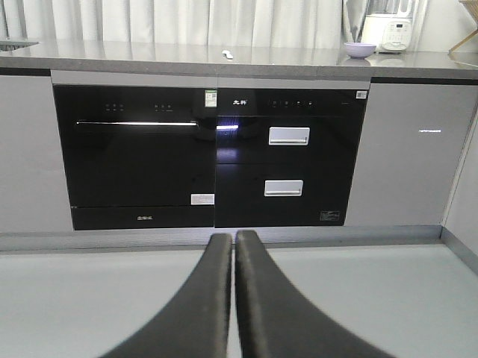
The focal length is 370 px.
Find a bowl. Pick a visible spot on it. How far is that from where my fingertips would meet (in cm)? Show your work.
Where the fingertips would meet: pixel (231, 256), depth ≈ 12.0 cm
Bowl: pixel (357, 50), depth ≈ 153.2 cm
Forward = object depth - fingertip depth = 153.2 - 12.0 = 141.2 cm
Right of the fingertips ≈ 52.0 cm
Down from the fingertips ≈ -49.7 cm
Distance = √(forward² + right² + down²) = √(141.2² + 52.0² + (-49.7)²) = 158.5 cm
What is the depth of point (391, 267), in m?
1.649
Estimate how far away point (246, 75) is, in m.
1.360
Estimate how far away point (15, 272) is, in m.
1.462
